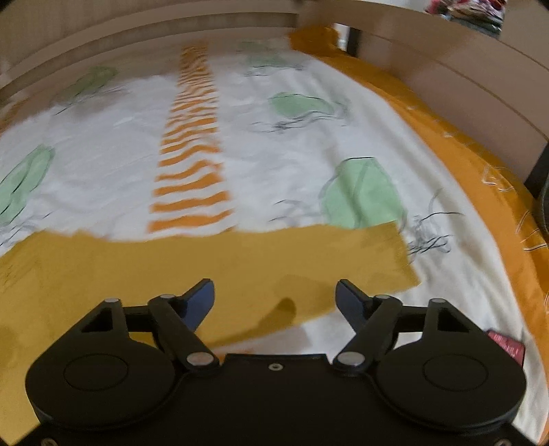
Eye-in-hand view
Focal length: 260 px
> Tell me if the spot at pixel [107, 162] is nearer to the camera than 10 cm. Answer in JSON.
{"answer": false}
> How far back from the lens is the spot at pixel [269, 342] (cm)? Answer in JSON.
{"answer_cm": 17.2}
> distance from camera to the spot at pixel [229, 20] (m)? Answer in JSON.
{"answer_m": 0.770}
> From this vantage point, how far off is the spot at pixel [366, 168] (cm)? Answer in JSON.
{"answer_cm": 29.9}
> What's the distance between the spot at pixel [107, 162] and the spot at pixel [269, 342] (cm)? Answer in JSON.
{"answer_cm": 34.4}
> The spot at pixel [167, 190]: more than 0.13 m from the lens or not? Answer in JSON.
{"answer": true}
